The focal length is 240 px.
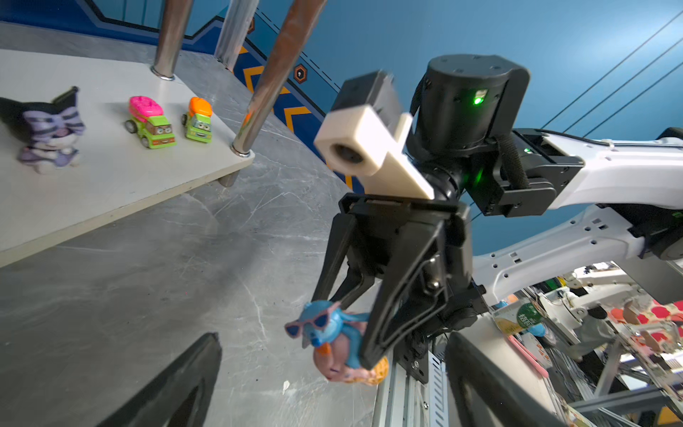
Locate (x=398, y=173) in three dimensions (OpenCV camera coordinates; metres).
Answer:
(0.041, -0.021, 0.150)

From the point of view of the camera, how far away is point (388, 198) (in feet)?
0.598

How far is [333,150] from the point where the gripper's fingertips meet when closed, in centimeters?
9.1

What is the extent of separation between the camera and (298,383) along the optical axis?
0.277 m

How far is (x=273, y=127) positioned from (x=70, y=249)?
46.4 centimetres

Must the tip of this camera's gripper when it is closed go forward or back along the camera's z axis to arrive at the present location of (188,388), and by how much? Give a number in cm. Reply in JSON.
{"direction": "back", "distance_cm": 2.0}

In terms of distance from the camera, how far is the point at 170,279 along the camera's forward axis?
262 mm

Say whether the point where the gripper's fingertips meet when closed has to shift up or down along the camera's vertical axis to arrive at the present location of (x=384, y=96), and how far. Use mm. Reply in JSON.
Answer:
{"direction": "up", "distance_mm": 106}

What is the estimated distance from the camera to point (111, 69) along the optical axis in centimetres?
30.4

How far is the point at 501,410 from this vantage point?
66mm

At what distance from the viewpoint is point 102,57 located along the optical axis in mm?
402

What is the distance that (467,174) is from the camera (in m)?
0.230

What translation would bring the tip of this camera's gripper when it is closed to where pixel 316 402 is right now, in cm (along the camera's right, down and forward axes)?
(-1.8, 15.8, 18.2)

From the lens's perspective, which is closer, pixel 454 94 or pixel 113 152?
pixel 454 94

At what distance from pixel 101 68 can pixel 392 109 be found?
1.229 ft

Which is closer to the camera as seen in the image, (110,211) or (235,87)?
(110,211)

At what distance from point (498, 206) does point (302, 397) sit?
0.916ft

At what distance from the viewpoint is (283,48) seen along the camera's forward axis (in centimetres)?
27.7

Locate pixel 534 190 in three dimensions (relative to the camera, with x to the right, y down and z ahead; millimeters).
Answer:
(172, -15, 203)

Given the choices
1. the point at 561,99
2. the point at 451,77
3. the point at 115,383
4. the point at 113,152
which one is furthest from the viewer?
the point at 561,99

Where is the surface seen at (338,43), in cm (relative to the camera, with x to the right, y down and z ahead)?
(1.5, -40.0, 61.7)

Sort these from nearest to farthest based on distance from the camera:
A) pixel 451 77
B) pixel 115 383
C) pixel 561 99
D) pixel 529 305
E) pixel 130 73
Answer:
1. pixel 451 77
2. pixel 115 383
3. pixel 130 73
4. pixel 561 99
5. pixel 529 305

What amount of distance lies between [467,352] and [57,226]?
0.888 ft

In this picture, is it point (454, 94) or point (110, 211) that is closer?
point (454, 94)

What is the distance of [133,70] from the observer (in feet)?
1.074

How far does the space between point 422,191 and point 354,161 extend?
5.8cm

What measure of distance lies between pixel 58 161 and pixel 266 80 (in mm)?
208
